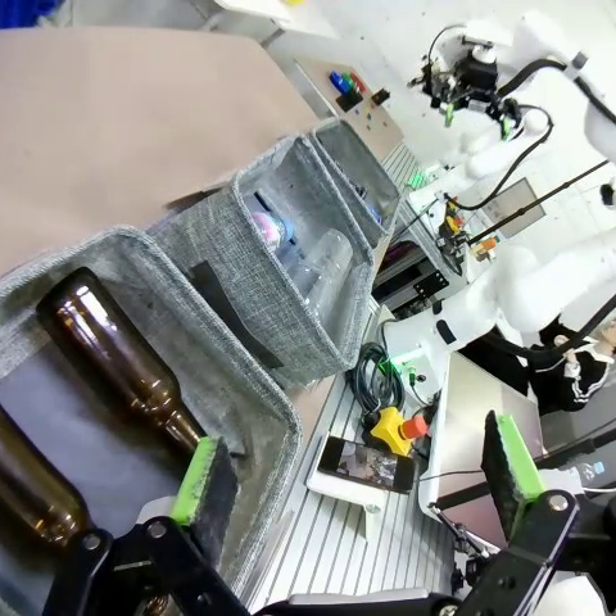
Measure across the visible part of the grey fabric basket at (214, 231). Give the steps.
Physical size ≈ 20.6 cm
Edge pixels: (228, 185), (350, 368)
Size in pixels = √((350 - 228)² + (368 - 185)²) = 220 px
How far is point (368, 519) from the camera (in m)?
0.707
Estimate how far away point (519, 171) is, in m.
2.899
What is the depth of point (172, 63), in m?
0.626
